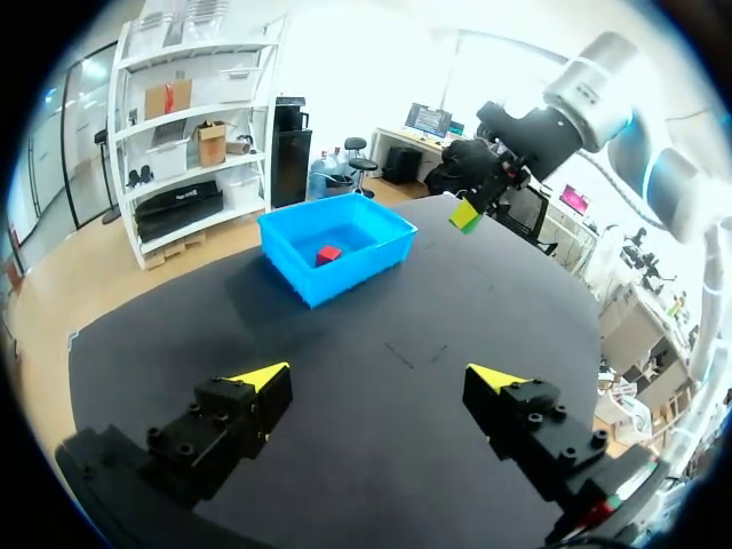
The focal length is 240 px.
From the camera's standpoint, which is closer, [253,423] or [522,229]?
[253,423]

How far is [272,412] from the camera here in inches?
3.22

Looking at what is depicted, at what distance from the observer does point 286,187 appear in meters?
1.87

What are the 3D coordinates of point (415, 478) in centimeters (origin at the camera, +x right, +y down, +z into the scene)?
(4.0, 20.7, 18.5)

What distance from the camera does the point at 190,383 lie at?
7.93 inches

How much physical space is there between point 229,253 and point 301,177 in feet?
3.14

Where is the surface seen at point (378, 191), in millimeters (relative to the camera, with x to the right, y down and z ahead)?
(13, -1003, 2612)

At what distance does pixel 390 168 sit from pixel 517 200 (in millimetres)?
1807

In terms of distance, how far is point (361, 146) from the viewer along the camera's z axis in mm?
2218

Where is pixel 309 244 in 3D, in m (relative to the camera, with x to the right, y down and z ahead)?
(-0.124, -0.066, 0.428)

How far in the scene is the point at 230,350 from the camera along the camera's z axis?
25.1cm

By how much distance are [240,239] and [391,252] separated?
1.49m

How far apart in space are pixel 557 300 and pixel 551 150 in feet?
1.51

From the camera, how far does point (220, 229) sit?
1538 mm

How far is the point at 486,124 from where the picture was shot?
0.665ft

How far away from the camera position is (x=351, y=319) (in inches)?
13.01

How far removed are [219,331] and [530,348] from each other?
0.49 metres

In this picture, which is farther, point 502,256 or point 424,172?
point 424,172

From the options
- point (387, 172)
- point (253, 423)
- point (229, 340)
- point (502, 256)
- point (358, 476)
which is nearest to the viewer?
point (253, 423)

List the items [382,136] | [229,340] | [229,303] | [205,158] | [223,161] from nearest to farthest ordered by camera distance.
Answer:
1. [229,340]
2. [229,303]
3. [205,158]
4. [223,161]
5. [382,136]

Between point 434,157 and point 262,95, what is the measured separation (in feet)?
7.37

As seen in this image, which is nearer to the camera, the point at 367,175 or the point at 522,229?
the point at 522,229

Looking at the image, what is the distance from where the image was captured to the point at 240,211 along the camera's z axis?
1.54 m
